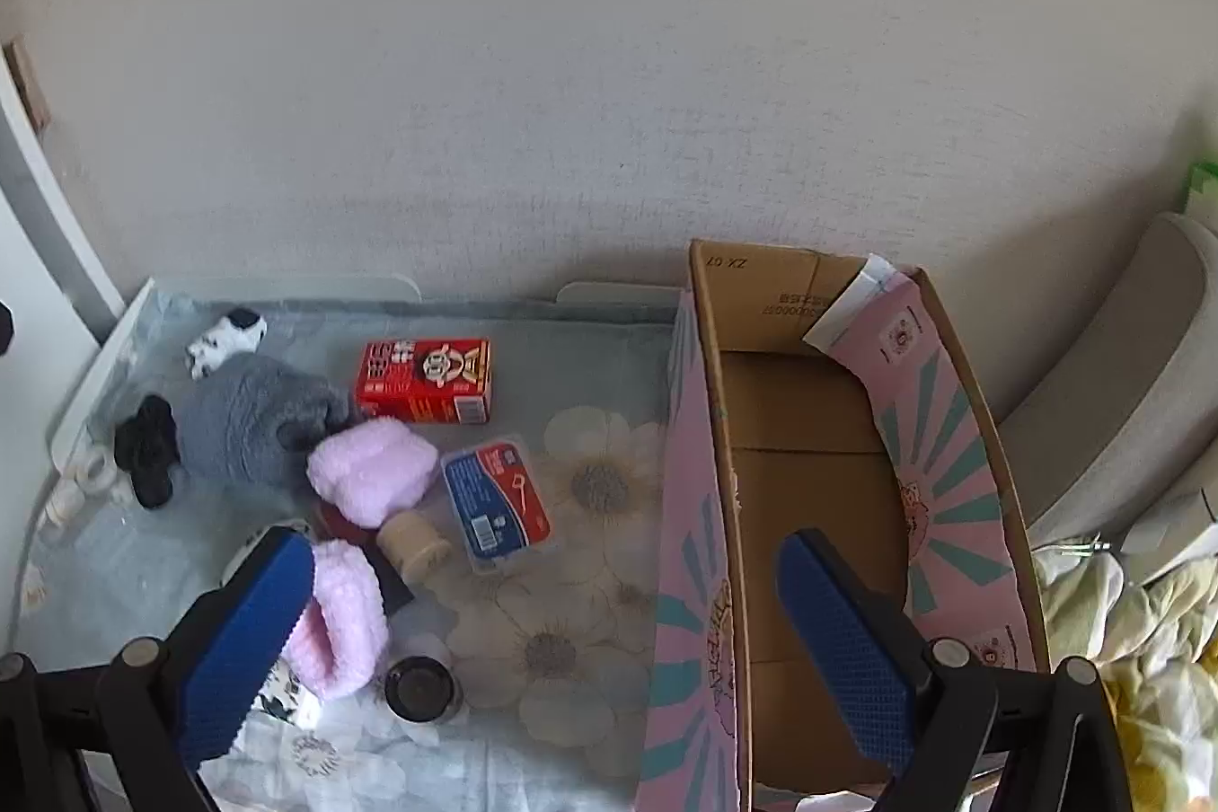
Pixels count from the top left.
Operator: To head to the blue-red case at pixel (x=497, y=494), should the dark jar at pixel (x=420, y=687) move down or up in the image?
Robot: up
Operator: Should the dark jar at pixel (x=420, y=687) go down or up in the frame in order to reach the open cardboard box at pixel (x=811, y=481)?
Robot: up
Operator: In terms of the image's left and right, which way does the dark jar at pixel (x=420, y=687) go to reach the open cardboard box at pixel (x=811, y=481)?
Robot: right
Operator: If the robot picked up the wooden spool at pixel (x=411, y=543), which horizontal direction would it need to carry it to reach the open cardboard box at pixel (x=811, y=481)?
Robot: right
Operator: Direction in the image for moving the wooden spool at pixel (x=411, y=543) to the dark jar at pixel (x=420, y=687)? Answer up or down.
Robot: down
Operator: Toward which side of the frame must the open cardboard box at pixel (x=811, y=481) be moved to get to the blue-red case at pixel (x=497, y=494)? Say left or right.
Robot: left
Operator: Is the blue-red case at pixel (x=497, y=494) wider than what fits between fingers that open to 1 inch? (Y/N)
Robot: Y
